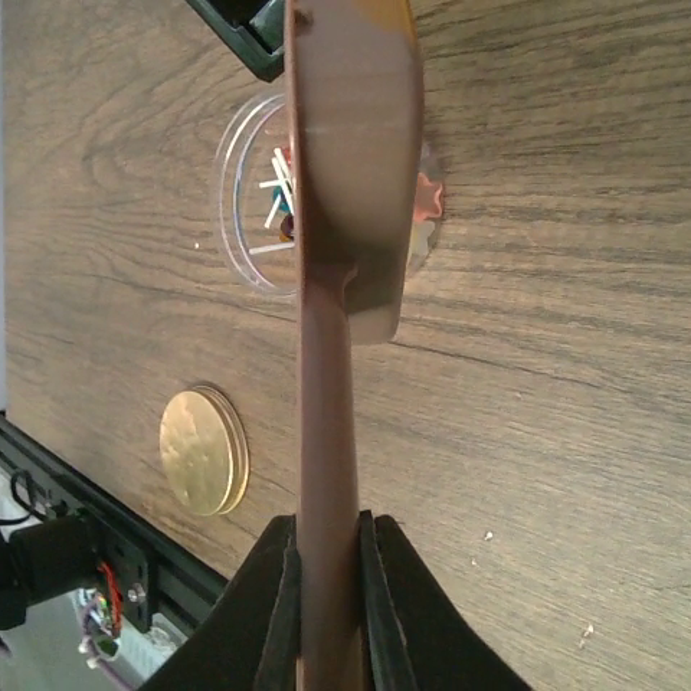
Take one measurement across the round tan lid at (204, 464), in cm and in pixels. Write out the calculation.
Physical size ≈ 8.4 cm
Edges: (197, 386), (210, 516)
Size in the image = √((210 - 197)² + (516 - 386)²) = 131 px
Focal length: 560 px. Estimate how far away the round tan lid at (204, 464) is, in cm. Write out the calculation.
Depth = focal length · physical size / size in the image = 560 · 8.4 / 131 = 35.9 cm
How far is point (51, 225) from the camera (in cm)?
53.3
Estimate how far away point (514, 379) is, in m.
0.224
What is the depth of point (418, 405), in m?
0.257
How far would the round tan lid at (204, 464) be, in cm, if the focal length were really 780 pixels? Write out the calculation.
Depth = focal length · physical size / size in the image = 780 · 8.4 / 131 = 50.0 cm
